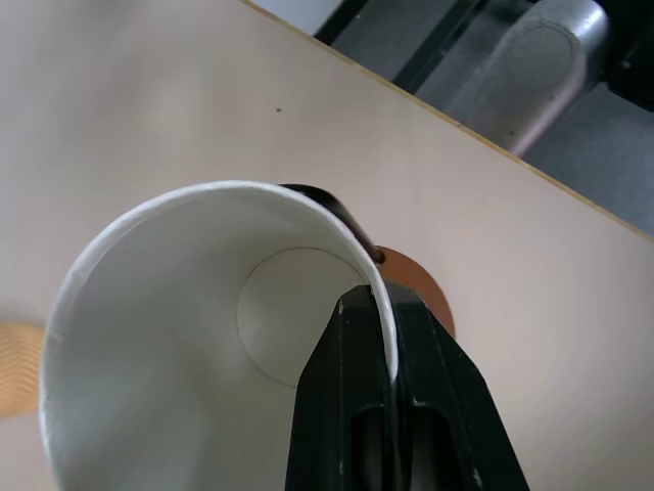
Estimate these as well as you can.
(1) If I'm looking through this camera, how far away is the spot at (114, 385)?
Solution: 8.4 cm
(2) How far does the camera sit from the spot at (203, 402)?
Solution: 11.3 cm
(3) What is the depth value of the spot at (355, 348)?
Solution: 6.6 cm
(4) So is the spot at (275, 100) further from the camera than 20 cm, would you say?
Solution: yes
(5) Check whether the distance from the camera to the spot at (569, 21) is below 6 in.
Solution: no
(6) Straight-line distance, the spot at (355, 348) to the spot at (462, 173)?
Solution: 19.6 cm
